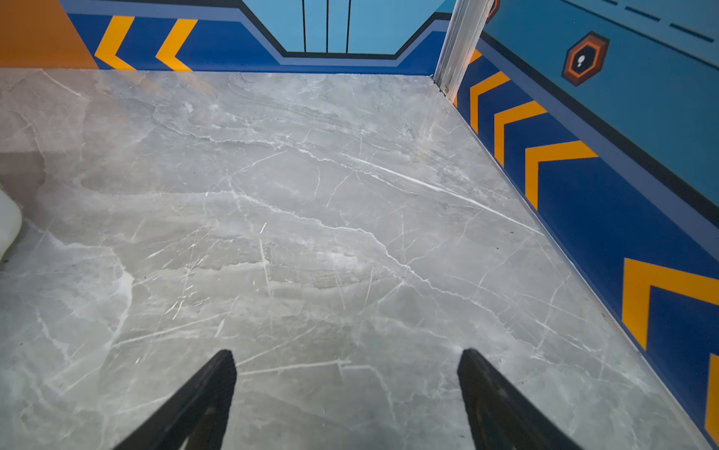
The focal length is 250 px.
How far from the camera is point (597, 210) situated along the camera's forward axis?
0.272 m

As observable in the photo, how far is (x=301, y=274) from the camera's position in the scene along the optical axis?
0.682 ft

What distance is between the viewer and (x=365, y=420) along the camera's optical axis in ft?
0.511

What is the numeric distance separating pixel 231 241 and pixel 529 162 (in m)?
0.384

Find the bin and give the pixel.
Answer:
[7,221]

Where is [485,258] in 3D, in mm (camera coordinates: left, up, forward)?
(-123, -34, 234)

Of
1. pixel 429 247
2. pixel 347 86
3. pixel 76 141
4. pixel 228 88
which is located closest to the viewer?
pixel 429 247

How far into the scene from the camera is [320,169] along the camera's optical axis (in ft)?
0.933

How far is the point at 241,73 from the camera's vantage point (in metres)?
0.398

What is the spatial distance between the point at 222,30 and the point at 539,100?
46.6 centimetres

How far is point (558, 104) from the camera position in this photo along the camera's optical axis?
0.302 m

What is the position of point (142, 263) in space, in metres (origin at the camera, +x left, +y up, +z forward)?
(0.167, -0.033, 0.200)

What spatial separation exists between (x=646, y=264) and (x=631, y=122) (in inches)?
4.96

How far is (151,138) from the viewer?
288 millimetres

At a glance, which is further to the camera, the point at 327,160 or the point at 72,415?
the point at 327,160

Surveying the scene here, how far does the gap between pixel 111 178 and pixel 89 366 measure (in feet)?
0.559

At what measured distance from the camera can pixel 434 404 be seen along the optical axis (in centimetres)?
16.4

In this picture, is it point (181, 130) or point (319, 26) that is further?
point (319, 26)
